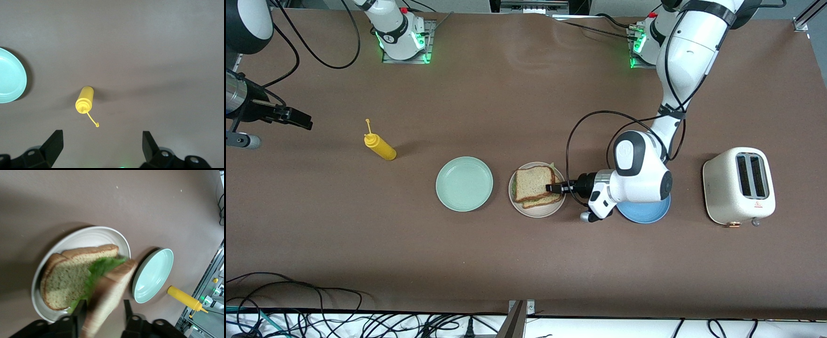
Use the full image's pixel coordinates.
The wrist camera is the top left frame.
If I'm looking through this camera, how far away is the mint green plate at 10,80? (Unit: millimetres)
approximately 478 millimetres
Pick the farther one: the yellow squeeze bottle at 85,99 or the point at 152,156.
the yellow squeeze bottle at 85,99
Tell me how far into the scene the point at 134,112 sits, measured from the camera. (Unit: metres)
approximately 0.563 metres
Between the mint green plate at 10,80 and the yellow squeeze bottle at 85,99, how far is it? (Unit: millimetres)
approximately 300 millimetres
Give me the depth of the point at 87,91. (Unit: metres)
approximately 0.461 metres
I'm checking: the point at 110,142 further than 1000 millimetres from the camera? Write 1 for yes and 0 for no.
0
